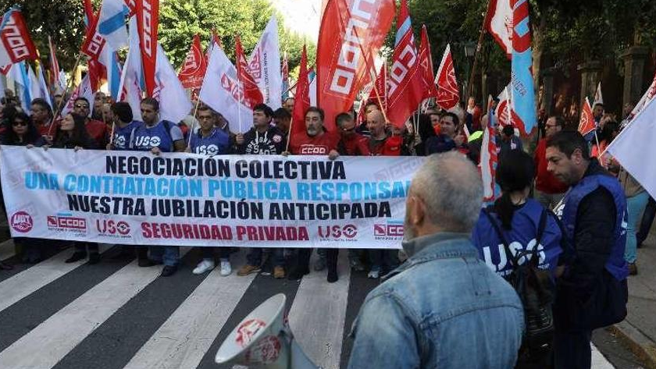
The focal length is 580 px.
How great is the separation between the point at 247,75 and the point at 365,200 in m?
3.53

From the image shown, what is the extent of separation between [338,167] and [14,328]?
3522mm

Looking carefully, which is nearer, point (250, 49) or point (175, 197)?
point (175, 197)

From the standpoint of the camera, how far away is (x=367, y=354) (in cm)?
146

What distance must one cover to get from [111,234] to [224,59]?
281 cm

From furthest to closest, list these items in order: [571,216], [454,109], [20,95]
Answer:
1. [20,95]
2. [454,109]
3. [571,216]

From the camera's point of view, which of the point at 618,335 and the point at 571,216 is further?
the point at 618,335

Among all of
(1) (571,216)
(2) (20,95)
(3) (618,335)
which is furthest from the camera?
(2) (20,95)

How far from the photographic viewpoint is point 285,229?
21.8 feet

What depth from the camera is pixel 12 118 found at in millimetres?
7265

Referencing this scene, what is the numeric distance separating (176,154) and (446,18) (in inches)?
1045

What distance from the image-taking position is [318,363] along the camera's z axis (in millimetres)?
4499

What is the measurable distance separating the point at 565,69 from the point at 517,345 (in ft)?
90.3

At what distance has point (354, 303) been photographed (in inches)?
232

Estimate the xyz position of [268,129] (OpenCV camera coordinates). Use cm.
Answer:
(-72, -67, 701)

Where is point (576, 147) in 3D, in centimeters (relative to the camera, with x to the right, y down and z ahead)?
(135, -20, 311)

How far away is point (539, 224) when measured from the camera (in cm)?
278

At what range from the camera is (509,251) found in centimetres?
275

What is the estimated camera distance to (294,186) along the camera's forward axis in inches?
258

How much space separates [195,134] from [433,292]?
21.2 feet

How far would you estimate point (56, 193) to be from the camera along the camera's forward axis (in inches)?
276

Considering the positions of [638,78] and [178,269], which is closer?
[178,269]

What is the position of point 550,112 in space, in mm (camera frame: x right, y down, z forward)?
(10872, -3515, 28113)
